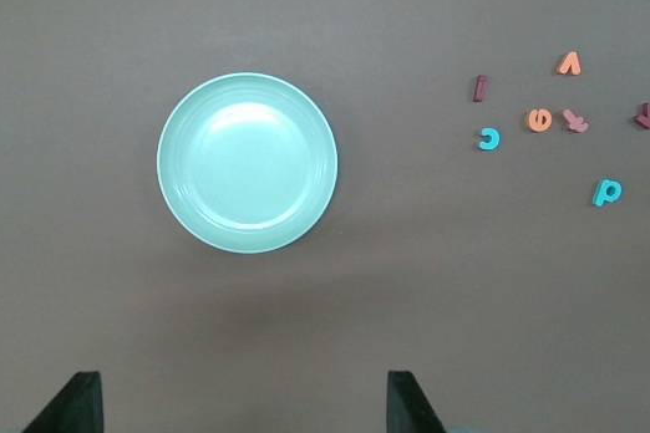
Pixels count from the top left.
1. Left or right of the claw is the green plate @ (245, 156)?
Looks like left.
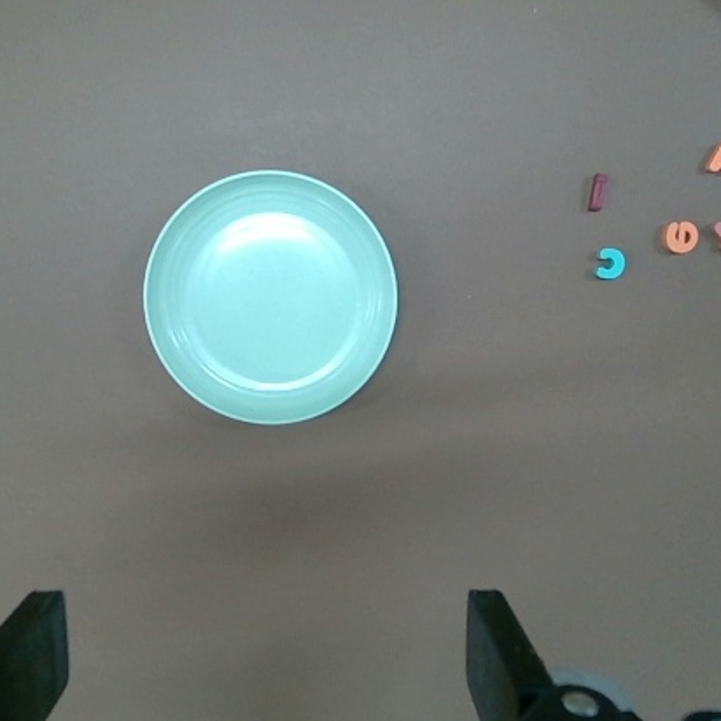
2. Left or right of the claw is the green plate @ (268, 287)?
Looks like left.
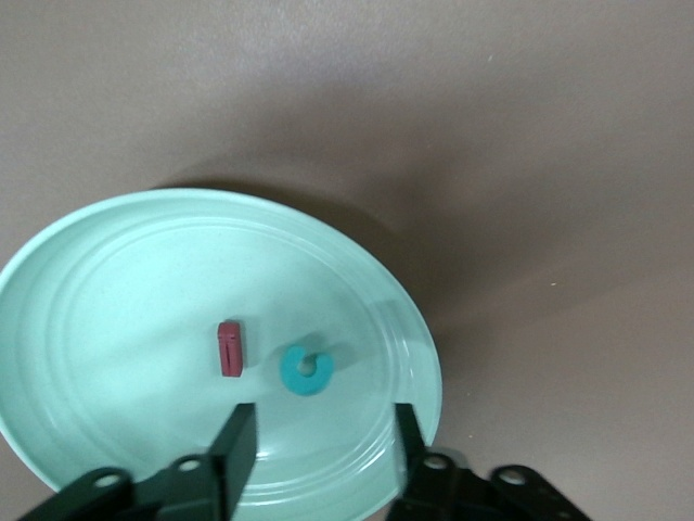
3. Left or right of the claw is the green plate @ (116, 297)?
Looks like left.
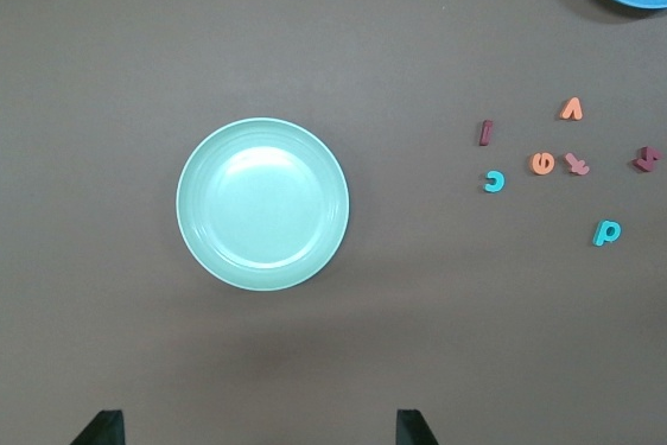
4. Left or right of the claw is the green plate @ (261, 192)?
Looks like left.
